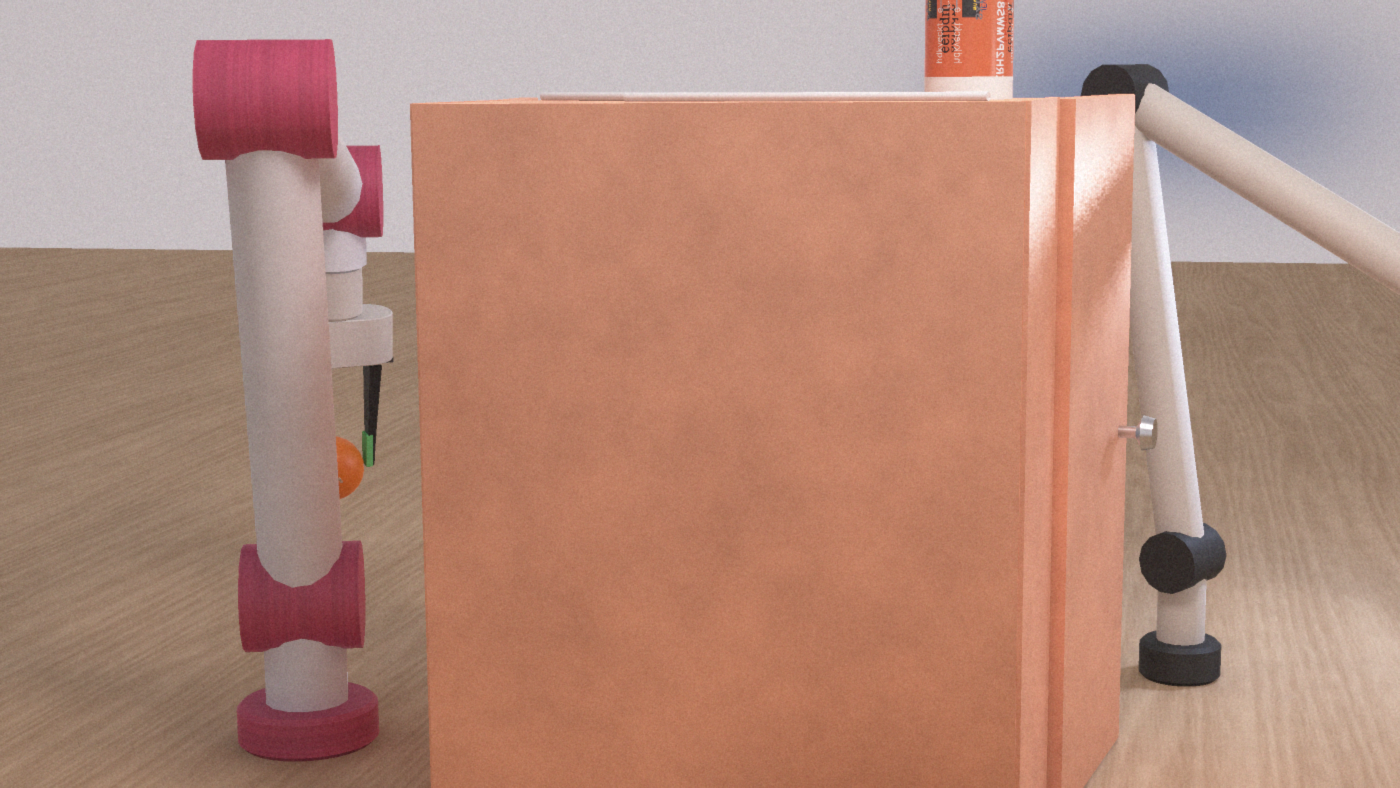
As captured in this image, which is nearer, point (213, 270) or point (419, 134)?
point (419, 134)

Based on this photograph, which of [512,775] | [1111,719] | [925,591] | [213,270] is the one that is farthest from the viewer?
[213,270]

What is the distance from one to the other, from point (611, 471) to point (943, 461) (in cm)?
22.4

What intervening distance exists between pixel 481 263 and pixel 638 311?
114 millimetres

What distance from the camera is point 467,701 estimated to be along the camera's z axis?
1393 millimetres

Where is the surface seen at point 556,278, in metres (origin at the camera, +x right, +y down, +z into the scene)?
(-0.095, -0.077, 1.326)

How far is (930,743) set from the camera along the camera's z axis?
51.37 inches

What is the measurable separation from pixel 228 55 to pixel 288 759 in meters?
0.568

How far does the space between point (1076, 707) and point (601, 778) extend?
37.1 cm

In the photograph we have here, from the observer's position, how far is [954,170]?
1.243 m

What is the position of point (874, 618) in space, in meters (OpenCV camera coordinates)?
(0.114, 0.146, 1.302)

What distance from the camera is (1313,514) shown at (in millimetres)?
2481

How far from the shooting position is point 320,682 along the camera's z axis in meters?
1.631

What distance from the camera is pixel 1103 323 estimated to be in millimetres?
1507

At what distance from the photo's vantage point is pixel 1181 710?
5.663 feet

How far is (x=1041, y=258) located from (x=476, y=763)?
1.716 feet

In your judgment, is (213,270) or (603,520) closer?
(603,520)

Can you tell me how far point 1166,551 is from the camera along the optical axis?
178.3 centimetres

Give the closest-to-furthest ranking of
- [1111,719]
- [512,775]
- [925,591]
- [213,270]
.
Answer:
[925,591] < [512,775] < [1111,719] < [213,270]

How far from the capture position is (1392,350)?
3.919 meters

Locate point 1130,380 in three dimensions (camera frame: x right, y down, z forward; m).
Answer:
(0.769, -0.024, 3.567)

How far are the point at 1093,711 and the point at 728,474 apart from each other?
16.55 inches
